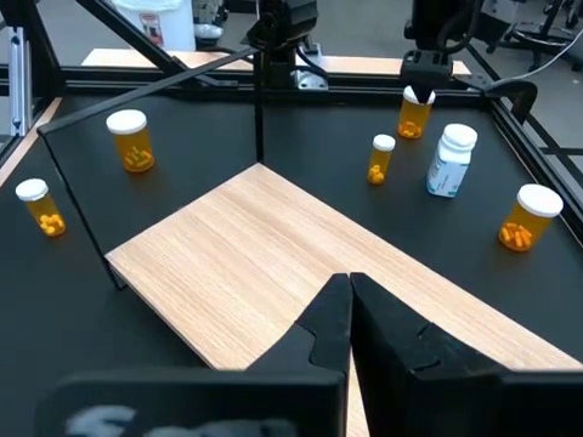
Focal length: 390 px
If the image were flipped top-to-bottom, would the newly placed bottle at x=448, y=168 lie to the right or left of the small amber bottle at x=33, y=194?
Options: right | left
right
If you stood opposite the camera facing the lens, which side is the newly placed bottle at x=448, y=168 on, left or right?
Options: left | right
left
A list of the two items meant to run from right to left was accidentally written left to right. Which item heads that mistaken list, the small amber bottle at x=33, y=194 or the white cap at x=541, y=200?
Options: the small amber bottle | the white cap
the small amber bottle
